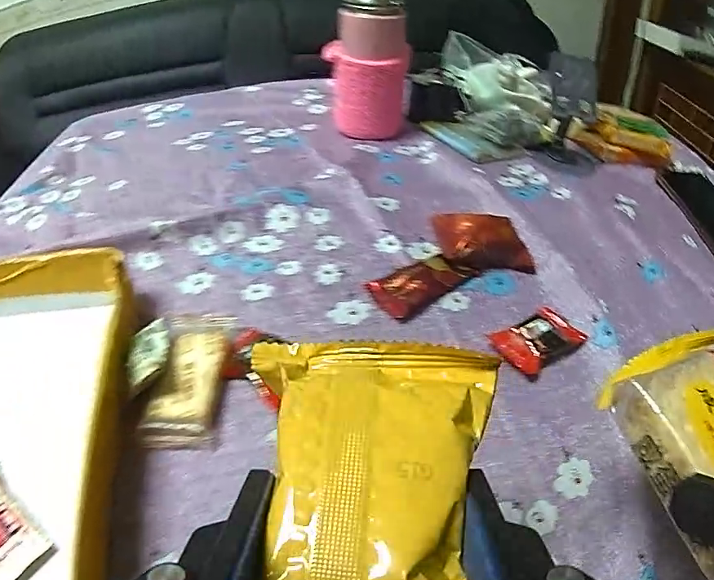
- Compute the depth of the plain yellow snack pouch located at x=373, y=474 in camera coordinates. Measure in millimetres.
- 98 millimetres.
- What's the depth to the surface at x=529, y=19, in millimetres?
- 1407 millimetres.
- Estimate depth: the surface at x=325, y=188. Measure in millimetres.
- 414 millimetres.
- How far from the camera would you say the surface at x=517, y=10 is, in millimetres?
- 1391 millimetres.
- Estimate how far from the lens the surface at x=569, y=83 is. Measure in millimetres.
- 477 millimetres.
